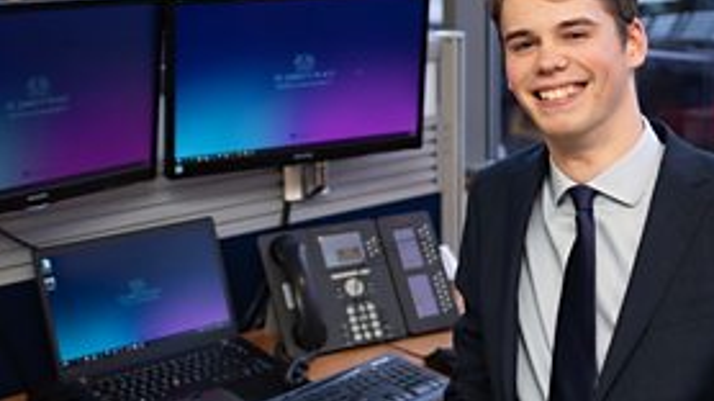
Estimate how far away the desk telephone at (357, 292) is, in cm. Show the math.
Edges: (270, 308), (450, 276)
Real size parallel to the image plane ≈ 32.3 cm
Size in the image = sqrt((450 - 270)^2 + (308 - 276)^2) = 183 px
Focal length ≈ 1310 px
Depth = focal length * real size / size in the image = 1310 * 32.3 / 183 = 231.2 cm
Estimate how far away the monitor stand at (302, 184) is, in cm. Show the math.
Edges: (282, 182), (327, 182)
Real size parallel to the image plane ≈ 8.3 cm
Size in the image = 327 - 282 = 45 px
Depth = focal length * real size / size in the image = 1310 * 8.3 / 45 = 241.6 cm
